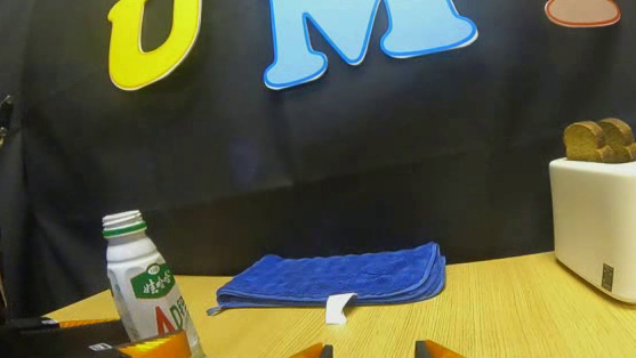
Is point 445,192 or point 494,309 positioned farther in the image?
point 445,192

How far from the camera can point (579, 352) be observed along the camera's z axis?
196mm

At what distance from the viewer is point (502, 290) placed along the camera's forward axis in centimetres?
37.1

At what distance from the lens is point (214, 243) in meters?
0.666

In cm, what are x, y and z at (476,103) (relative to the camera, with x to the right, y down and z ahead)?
(23.5, -13.2, 49.8)

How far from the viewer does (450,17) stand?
19.51 inches

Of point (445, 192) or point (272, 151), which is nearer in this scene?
point (445, 192)

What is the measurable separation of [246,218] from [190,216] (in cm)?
12.6

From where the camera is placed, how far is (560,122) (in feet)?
1.517

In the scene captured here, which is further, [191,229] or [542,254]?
[191,229]

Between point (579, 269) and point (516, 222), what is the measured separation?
0.574ft

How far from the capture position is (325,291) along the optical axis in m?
0.457

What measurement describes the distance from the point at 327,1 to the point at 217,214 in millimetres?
471

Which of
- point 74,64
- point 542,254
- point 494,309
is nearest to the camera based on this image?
point 494,309

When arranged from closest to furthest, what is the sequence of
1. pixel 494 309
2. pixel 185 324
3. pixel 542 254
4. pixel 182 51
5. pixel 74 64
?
pixel 185 324, pixel 494 309, pixel 542 254, pixel 182 51, pixel 74 64

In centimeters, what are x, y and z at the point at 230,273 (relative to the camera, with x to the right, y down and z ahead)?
(-17.2, 20.2, 66.4)

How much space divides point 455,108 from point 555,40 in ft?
0.731

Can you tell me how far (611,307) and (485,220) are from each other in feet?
0.904

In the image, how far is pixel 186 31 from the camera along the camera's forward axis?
2.056 ft

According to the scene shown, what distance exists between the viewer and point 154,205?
0.698m

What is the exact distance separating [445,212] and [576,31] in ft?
1.355

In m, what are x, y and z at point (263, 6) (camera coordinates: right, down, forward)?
(-0.107, -0.357, 0.594)

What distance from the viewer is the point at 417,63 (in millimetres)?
519
